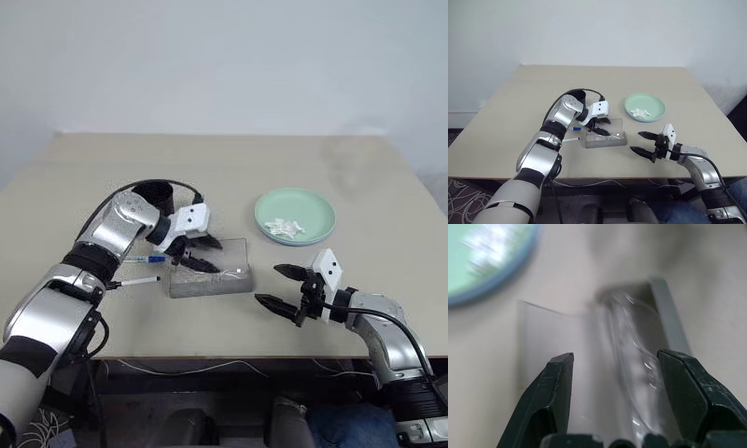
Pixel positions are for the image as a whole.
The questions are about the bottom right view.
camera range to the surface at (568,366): 3.7 in
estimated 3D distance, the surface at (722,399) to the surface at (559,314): 5.2 in
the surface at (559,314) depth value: 6.4 in
